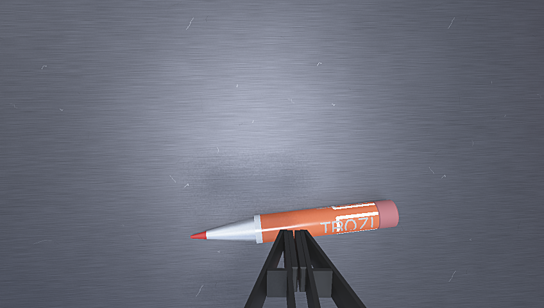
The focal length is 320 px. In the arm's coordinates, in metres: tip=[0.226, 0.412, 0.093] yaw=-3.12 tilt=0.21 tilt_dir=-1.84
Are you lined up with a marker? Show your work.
Marker: pixel (309, 221)
Going straight down, the gripper lands at: (275, 200)
Offset right in the picture ≈ 0.021 m
Offset up in the picture ≈ -0.011 m
Picture right, in the arm's axes = (cos(yaw), sin(yaw)) = (cos(-3.12), sin(-3.12)) = (-1.000, -0.022)
Picture up, in the arm's axes = (-sin(yaw), cos(yaw)) = (0.022, -1.000)
Move = offset right × picture right + offset up × picture up = 0.021 × (-1.000, -0.022) + (-0.011) × (0.022, -1.000) = (-0.021, 0.011) m
Goal = tip + move = (0.226, 0.412) + (-0.021, 0.011) = (0.205, 0.423) m
Length of the move = √((-0.021)² + 0.011²) = 0.024 m
Lined up (within 0.02 m)? 0.024 ≥ 0.02, so no
